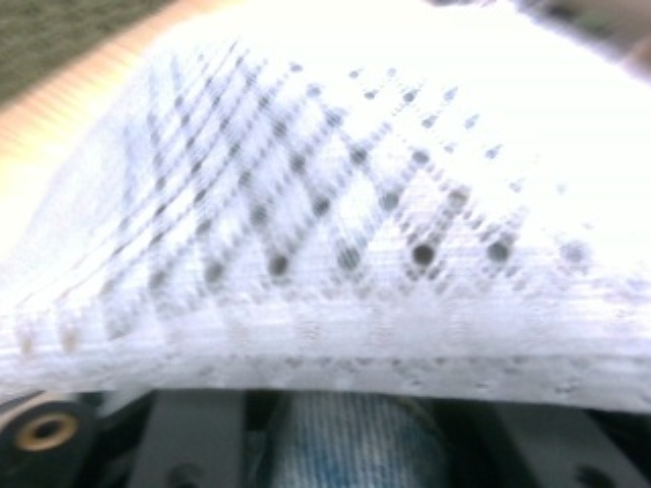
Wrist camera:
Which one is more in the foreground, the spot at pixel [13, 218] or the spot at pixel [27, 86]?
the spot at pixel [13, 218]
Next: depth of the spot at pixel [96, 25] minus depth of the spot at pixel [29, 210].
6 cm
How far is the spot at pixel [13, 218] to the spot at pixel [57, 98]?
8 cm
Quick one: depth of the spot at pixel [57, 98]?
22 cm
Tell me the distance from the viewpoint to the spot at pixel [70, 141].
20 cm
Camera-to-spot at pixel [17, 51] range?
21 cm
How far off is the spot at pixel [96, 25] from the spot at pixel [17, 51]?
5 cm
